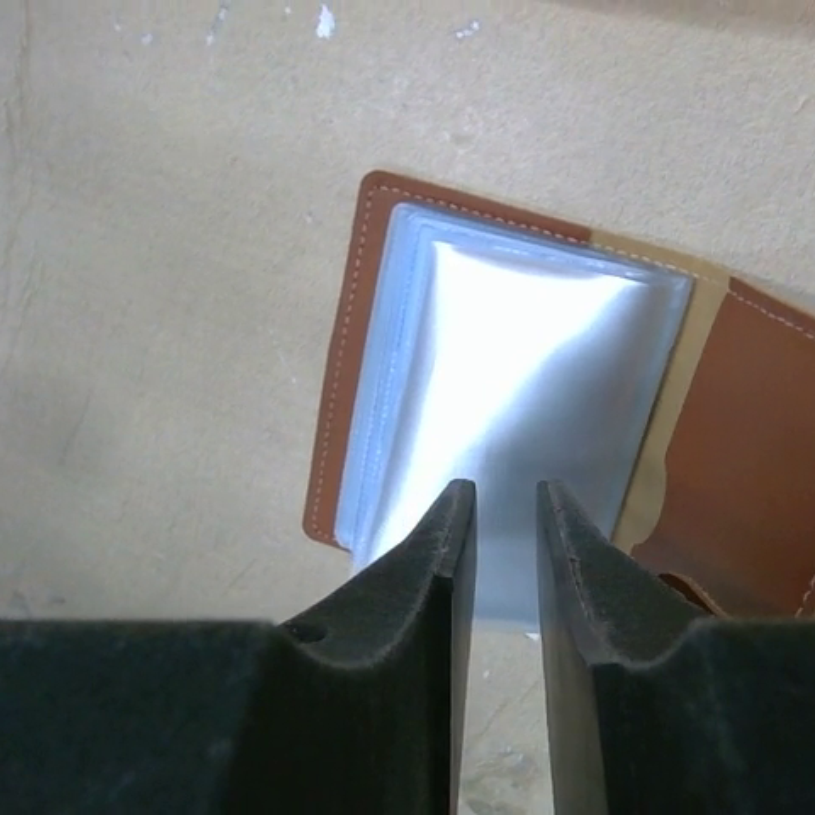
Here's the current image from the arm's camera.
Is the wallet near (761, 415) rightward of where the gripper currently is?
Yes
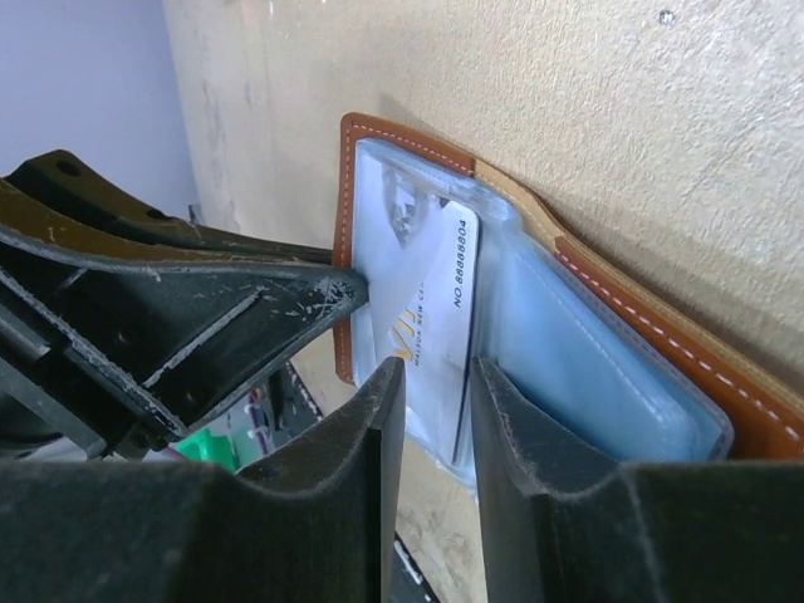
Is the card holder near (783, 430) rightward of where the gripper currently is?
Yes
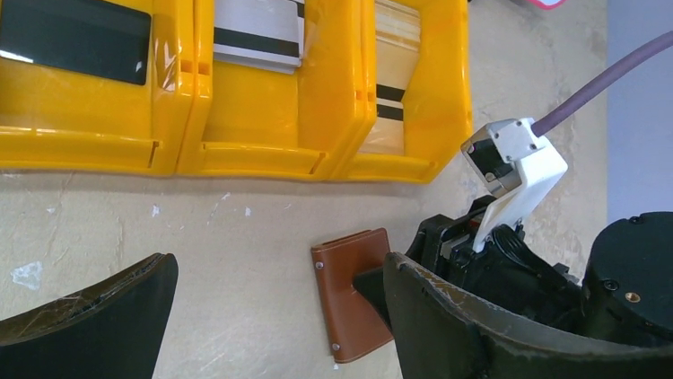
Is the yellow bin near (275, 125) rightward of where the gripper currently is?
No
